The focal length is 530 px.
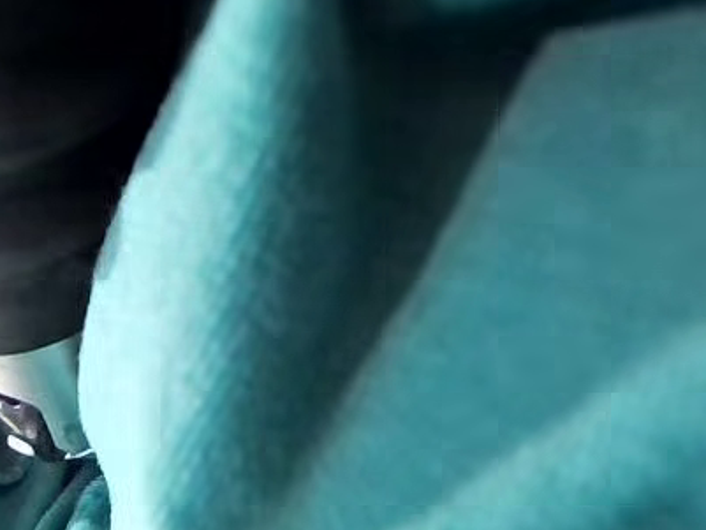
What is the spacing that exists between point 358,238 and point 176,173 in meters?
0.019

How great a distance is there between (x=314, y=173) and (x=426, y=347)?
0.074ft

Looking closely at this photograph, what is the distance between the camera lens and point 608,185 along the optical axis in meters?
0.047

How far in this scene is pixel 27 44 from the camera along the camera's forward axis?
0.045m

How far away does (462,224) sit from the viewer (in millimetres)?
54

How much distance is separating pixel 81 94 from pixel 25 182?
1.3 centimetres

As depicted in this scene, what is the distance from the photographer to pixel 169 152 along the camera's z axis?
0.051 m

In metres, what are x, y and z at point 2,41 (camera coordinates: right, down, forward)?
(-0.032, -0.020, 0.044)

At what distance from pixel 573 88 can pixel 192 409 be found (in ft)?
0.157

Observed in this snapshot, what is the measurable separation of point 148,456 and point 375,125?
0.045 m

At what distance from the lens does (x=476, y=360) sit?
5.5cm

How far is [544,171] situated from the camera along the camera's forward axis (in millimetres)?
48

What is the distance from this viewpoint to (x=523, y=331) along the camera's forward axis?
2.13 inches

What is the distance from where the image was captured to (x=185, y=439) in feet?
0.191

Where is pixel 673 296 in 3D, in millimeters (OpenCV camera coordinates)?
(25, 3, 48)

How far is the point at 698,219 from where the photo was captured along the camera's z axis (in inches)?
1.81

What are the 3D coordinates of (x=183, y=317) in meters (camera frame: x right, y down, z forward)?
(-0.019, 0.006, 0.057)

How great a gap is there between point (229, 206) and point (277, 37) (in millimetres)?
15
